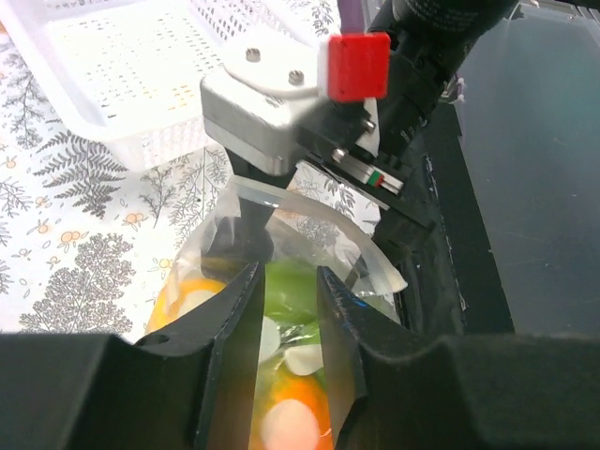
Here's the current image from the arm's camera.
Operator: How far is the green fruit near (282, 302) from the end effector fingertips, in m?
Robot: Roughly 0.080 metres.
